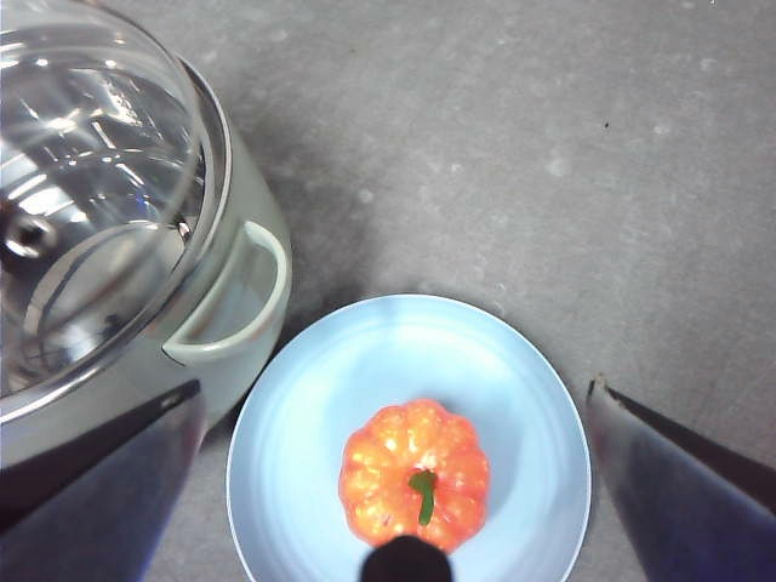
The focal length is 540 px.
- Provide the 3D position vector of the pumpkin in the camera's frame, axes x right, y down, z forward, in inches.
= (0.3, 3.6, 10.5)
